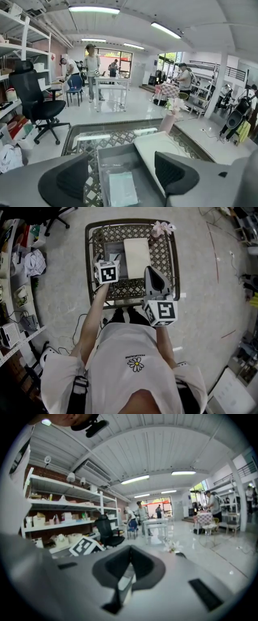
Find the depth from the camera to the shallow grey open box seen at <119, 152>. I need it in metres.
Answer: 0.24
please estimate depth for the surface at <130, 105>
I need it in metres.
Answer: 2.57
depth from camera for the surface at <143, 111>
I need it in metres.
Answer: 2.28
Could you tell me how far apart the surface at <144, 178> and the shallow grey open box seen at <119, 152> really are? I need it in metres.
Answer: 0.12
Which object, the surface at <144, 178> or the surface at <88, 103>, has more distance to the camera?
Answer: surface at <88, 103>
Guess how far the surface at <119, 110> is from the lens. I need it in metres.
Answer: 2.11
